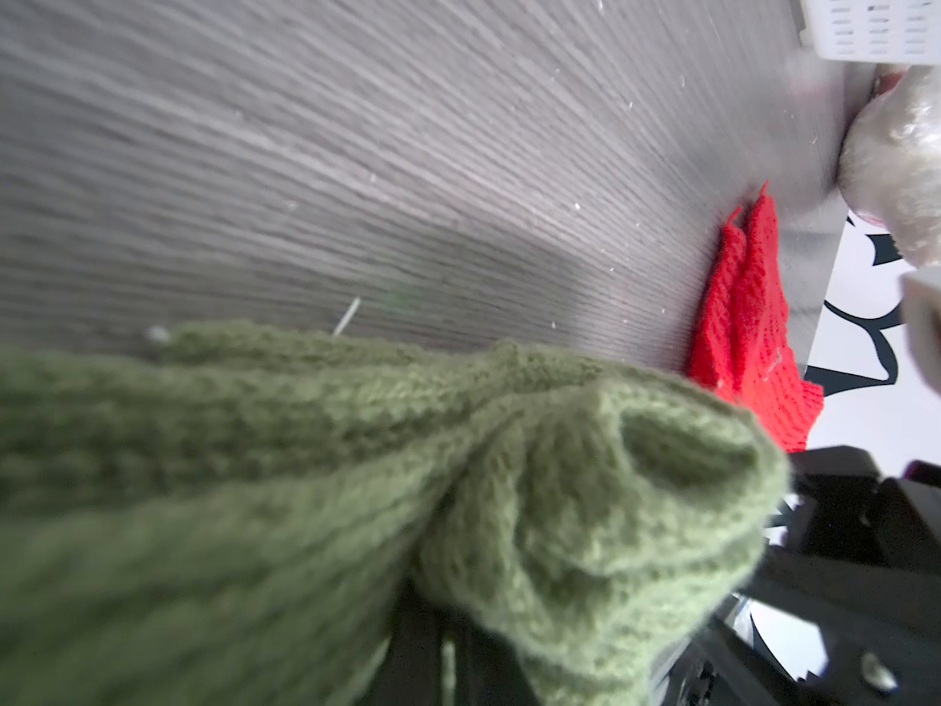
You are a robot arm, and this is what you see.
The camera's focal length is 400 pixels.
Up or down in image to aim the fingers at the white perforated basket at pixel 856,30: up
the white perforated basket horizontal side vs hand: right
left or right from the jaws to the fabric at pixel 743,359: right
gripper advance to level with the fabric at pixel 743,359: 0.13 m
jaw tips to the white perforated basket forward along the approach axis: 0.20 m
